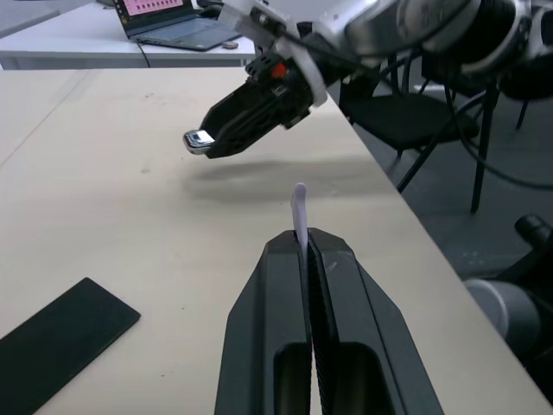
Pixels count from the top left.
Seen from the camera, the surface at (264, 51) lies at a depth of 30.5 centimetres.
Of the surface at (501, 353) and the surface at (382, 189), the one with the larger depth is the surface at (382, 189).
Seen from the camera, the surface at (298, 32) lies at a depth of 27.9 centimetres.
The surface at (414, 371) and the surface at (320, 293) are 2.2 centimetres apart.
